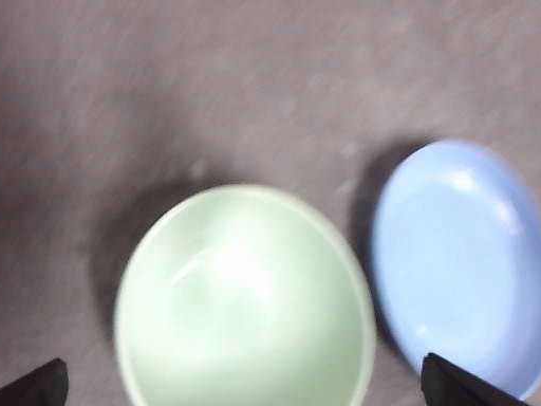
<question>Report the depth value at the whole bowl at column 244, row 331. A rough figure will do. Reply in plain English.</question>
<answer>From the viewpoint of this photo, the whole bowl is 281 mm away.</answer>
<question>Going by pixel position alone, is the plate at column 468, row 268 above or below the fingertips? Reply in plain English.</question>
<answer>In the 2D image, the plate at column 468, row 268 is above the fingertips.</answer>
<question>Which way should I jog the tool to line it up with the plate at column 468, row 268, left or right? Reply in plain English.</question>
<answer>Measured against the claw, the plate lies right.</answer>
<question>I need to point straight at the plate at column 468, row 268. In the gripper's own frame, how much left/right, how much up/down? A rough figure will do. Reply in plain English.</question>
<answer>In the end effector's frame, pointing the fingers straight at the plate at column 468, row 268 calls for a shift of 176 mm right and 74 mm down.</answer>
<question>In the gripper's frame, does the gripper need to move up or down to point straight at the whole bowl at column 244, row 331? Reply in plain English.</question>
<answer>In gripper coordinates, the vertical direction toward the whole bowl at column 244, row 331 is down.</answer>
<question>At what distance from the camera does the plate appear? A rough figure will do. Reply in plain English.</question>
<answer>The estimated depth of the plate from the camera is 385 mm.</answer>
